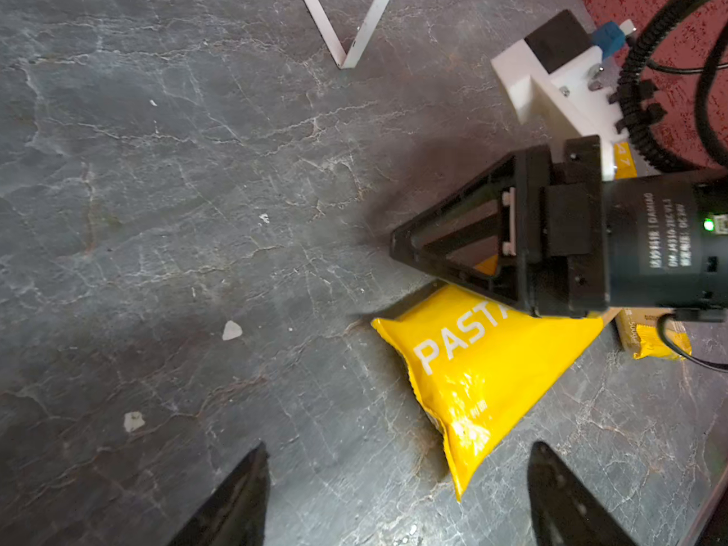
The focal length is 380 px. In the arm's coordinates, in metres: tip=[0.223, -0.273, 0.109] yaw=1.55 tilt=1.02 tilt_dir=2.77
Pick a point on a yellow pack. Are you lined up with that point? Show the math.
Yellow pack: at (487, 357)
Going straight down, the gripper lands at: (288, 462)
Error right in the picture ≈ 0.091 m
Error up in the picture ≈ 0.045 m
Picture right, in the arm's axes = (cos(yaw), sin(yaw)) = (cos(1.55), sin(1.55)) = (0.021, 1.000)
Picture up, in the arm's axes = (-sin(yaw), cos(yaw)) = (-1.000, 0.021)
Move = error right * picture right + error up * picture up = 0.091 * (0.021, 1.000) + 0.045 * (-1.000, 0.021) = (-0.043, 0.092) m
Goal = tip + move = (0.223, -0.273) + (-0.043, 0.092) = (0.180, -0.181) m
Distance to move = sqrt((-0.043)^2 + 0.092^2) = 0.102 m
Lined up (within 0.02 m)? 0.102 >= 0.02, so no
